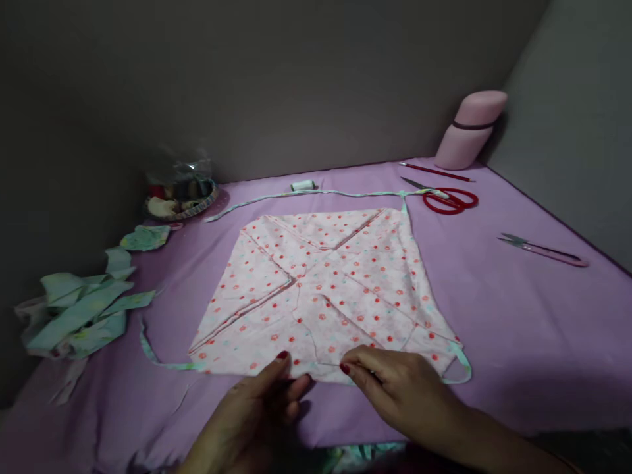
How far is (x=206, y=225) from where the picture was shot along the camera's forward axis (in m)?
0.436

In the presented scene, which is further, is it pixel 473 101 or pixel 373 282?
pixel 473 101

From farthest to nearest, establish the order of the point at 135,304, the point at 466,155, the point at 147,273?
the point at 466,155, the point at 147,273, the point at 135,304

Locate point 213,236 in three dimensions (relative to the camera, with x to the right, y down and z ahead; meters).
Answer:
(-0.201, -0.002, 0.407)

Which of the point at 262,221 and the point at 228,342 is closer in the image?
the point at 228,342

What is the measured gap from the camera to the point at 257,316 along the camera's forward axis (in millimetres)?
281

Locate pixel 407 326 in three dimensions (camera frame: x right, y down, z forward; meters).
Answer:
(0.113, 0.147, 0.250)

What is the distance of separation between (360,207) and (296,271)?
0.211m

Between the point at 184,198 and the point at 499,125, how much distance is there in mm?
680

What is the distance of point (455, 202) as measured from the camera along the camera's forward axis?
37.9 cm

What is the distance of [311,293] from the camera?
294mm

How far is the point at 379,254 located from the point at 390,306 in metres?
0.098

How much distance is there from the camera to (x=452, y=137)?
410 mm

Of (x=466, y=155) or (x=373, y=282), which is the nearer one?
(x=373, y=282)

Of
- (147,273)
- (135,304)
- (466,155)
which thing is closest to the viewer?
(135,304)

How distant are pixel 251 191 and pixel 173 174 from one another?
18.0 centimetres

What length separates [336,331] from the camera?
24.9 cm

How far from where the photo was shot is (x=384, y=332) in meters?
0.249

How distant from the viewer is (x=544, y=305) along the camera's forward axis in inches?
9.75

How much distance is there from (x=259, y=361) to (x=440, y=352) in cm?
20.4

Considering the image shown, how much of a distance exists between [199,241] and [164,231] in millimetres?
92

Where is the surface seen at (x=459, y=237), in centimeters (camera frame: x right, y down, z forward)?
(23.4, 0.2, 32.8)

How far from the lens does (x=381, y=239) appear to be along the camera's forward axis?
33.6cm
